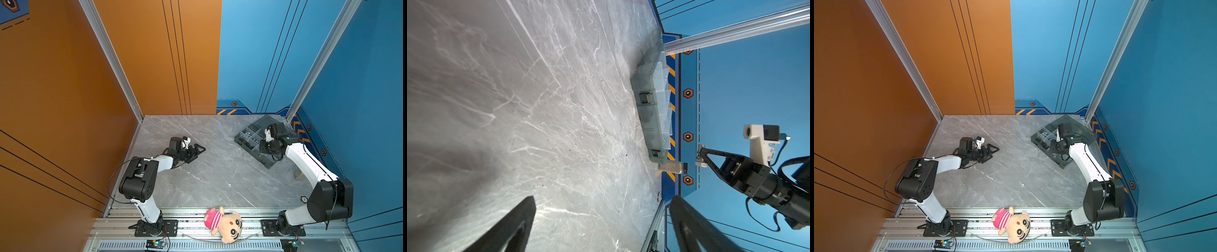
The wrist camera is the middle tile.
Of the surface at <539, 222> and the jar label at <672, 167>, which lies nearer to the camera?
The surface at <539, 222>, by the look of it.
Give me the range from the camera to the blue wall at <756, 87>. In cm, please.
The blue wall at <756, 87> sits about 56.1 cm away.
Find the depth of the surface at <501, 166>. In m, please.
Roughly 0.107 m from the viewpoint.
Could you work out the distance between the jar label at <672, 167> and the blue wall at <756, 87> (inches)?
17.5 in
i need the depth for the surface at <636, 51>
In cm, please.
It's 35.7 cm away.
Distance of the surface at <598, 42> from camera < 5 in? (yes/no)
no
